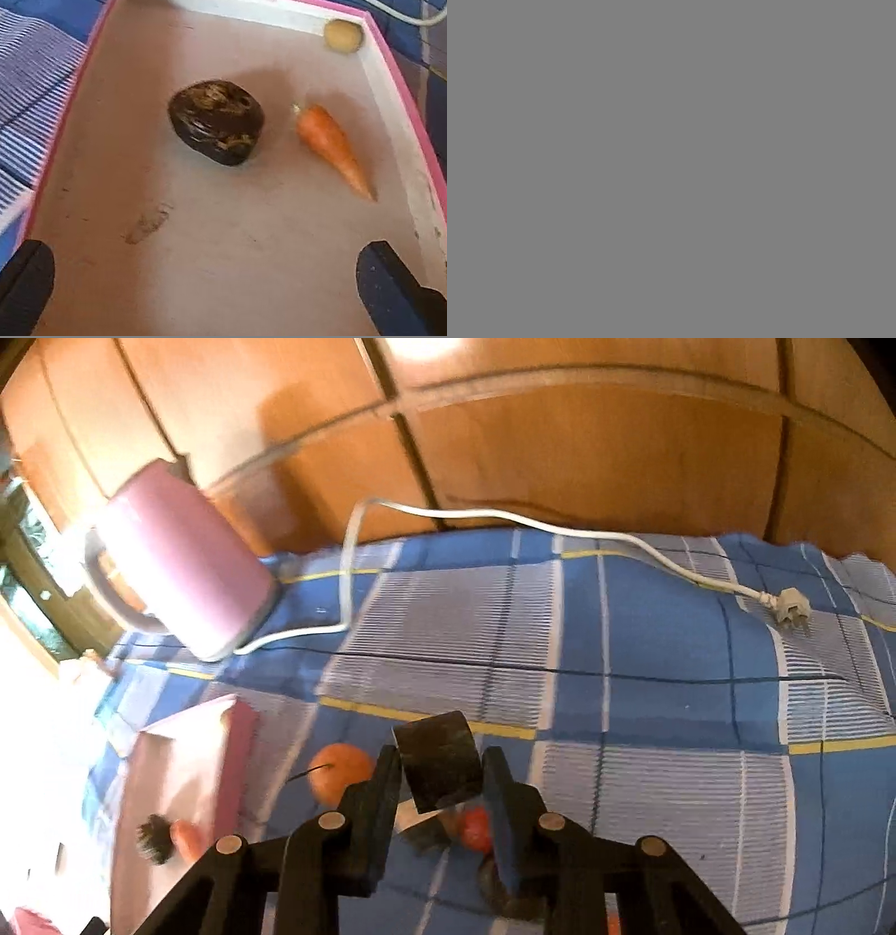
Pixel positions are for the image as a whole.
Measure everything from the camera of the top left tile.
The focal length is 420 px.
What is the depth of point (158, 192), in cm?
19.3
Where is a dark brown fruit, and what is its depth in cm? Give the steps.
Location: (218, 130)
Opposite edges: (174, 94), (258, 140)
Span in the image = √((258 − 174)² + (140 − 94)²) = 96 px
True span ≈ 4.8 cm
Depth = focal length × true span ÷ span in the image = 420 × 4.8 ÷ 96 = 21.0 cm
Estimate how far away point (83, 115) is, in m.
0.205
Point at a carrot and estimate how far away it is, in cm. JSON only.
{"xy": [334, 149], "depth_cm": 21.5}
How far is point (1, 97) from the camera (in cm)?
21.9
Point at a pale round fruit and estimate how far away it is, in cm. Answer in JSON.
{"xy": [342, 36], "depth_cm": 29.4}
